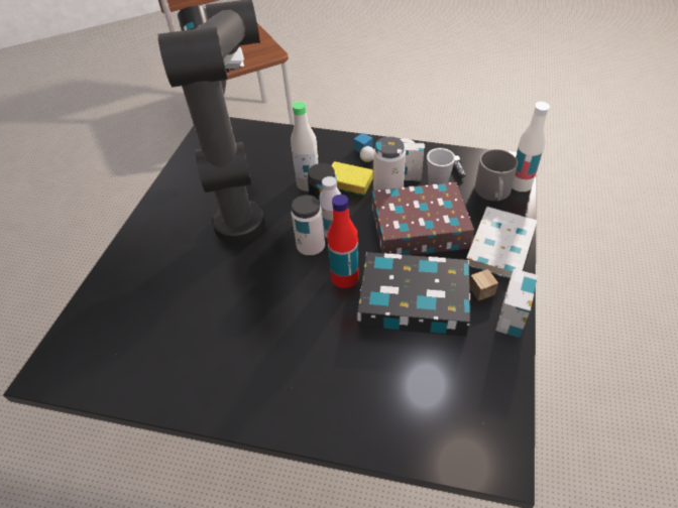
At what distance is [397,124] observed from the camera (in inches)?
112.57

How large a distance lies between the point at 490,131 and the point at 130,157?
73.01 inches

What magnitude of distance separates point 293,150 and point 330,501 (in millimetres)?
1059

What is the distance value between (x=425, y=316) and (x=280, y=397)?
1.016 ft

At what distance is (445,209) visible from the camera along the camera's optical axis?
120.5cm

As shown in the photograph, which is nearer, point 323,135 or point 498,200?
point 498,200

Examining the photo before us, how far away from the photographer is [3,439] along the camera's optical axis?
1.822 metres

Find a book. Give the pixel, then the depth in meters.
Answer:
(501, 242), 1.181 meters

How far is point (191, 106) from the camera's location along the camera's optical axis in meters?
1.006

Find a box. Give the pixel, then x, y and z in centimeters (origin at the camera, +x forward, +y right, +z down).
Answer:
[422, 220], at (118.5, 18.7, -7.6)

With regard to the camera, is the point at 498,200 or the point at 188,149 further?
the point at 188,149

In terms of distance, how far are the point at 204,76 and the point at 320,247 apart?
0.435 m

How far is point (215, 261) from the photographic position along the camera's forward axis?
1.217m

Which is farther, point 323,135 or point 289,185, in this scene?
point 323,135

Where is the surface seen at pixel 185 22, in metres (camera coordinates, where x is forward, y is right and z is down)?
(1.343, -0.376, -0.569)

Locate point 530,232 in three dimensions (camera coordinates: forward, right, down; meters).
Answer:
(1.196, 0.438, -0.050)

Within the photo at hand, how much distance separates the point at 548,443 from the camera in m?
1.696

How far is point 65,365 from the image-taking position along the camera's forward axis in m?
1.063

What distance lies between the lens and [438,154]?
1315 mm

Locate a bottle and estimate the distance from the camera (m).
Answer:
[303, 145], 1.251 m

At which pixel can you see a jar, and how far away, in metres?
(308, 225), 1.135 metres
